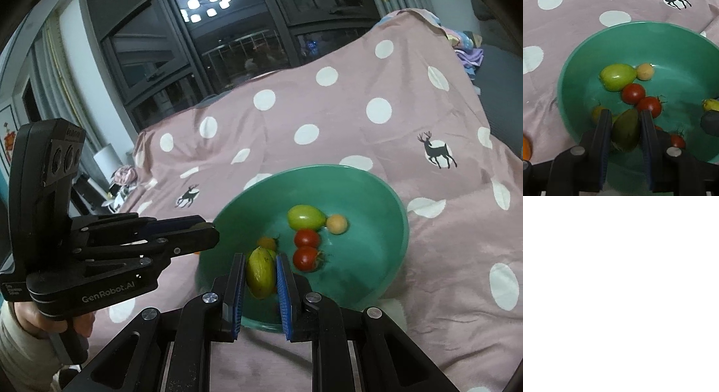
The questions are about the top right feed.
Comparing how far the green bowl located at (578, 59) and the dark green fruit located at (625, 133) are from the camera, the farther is the green bowl.
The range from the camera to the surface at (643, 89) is 25.3cm.
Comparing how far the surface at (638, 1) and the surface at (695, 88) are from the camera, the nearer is the surface at (695, 88).
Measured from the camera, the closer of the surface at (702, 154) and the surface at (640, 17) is the surface at (702, 154).
